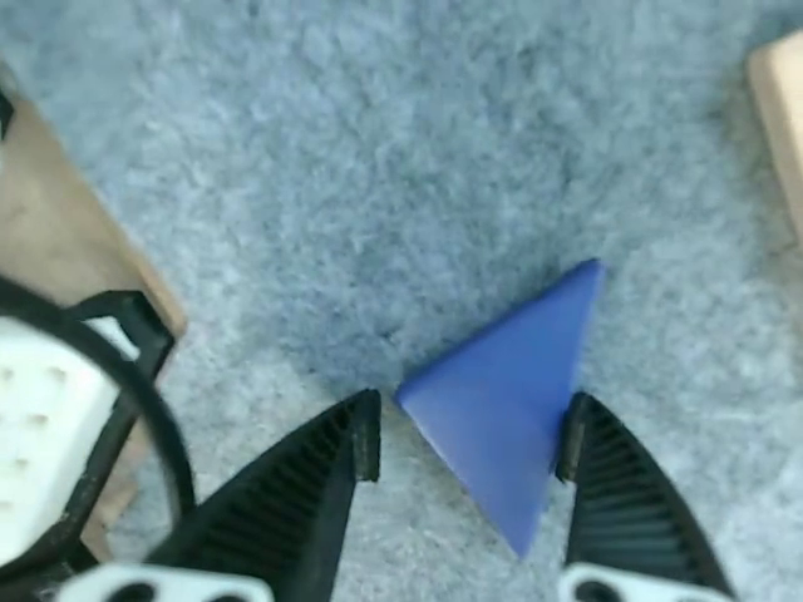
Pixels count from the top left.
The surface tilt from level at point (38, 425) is 18 deg.
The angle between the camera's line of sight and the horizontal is 74 deg.
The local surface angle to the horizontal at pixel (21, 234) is 3 deg.
